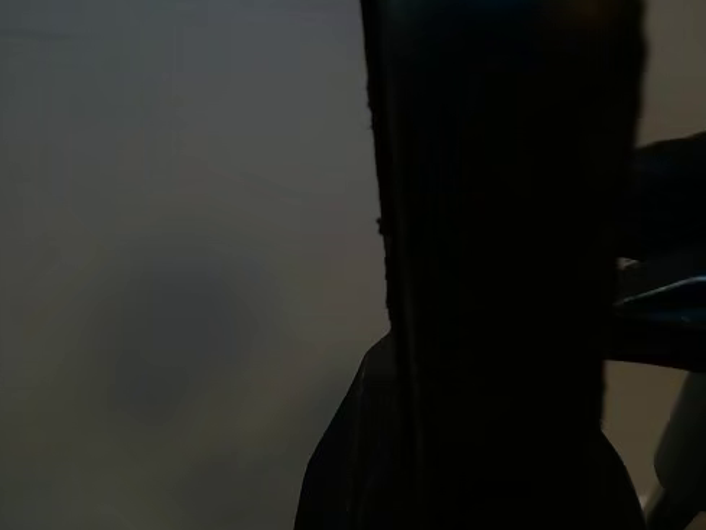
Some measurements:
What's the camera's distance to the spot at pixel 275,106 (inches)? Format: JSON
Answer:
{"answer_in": 13.9}
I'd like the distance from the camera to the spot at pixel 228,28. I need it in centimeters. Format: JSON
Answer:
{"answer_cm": 32.6}
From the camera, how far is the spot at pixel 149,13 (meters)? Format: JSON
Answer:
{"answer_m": 0.322}
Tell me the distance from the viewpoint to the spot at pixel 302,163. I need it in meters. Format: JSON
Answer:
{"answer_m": 0.378}
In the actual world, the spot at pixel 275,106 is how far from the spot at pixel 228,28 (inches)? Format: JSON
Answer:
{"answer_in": 2.0}
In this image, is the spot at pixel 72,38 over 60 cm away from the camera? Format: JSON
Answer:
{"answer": false}
